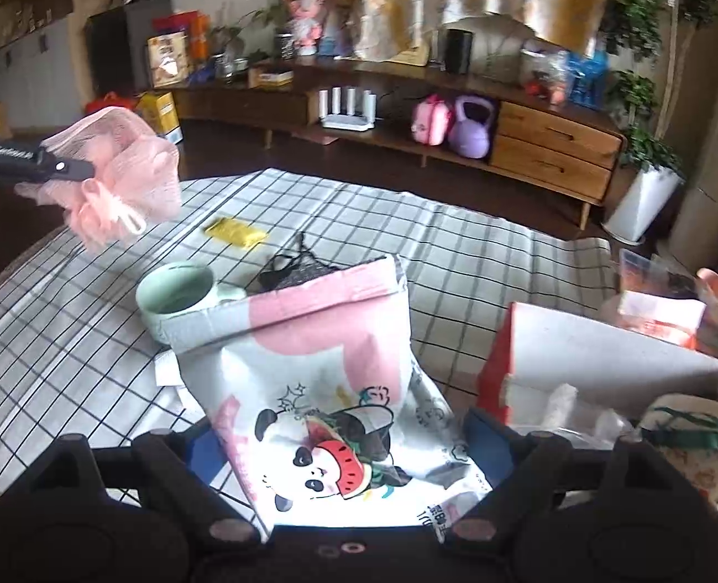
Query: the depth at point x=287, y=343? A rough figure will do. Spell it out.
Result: one hundred eleven millimetres
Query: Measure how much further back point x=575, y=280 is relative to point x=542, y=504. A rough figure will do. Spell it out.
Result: four hundred eighty-eight millimetres
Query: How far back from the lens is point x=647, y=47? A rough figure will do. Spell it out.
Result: one thousand ninety-eight millimetres
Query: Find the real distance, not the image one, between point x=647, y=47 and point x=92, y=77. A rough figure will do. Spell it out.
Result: three thousand two hundred eighty-two millimetres
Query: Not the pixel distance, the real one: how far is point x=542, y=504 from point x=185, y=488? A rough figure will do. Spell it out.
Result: sixty-two millimetres
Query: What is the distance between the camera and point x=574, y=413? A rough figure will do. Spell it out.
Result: three hundred seventy-three millimetres
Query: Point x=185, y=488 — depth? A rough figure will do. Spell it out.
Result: sixty-one millimetres
